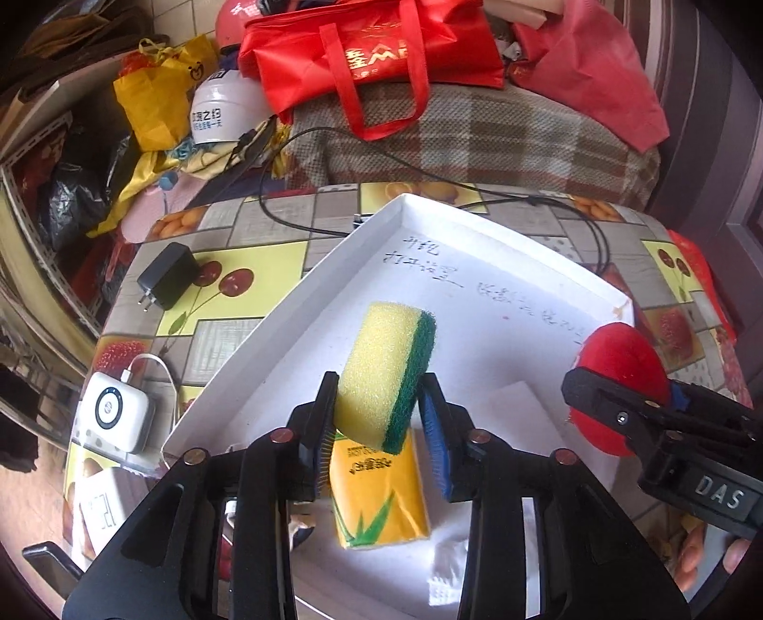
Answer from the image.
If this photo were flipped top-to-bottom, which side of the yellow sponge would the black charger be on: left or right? left
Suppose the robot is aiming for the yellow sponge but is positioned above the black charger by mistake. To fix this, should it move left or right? right
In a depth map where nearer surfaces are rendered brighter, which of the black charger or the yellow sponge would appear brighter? the yellow sponge
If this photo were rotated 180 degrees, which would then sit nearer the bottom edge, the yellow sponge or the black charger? the black charger
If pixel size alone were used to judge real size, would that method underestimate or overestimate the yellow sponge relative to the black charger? overestimate
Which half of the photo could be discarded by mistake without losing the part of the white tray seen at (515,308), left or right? left
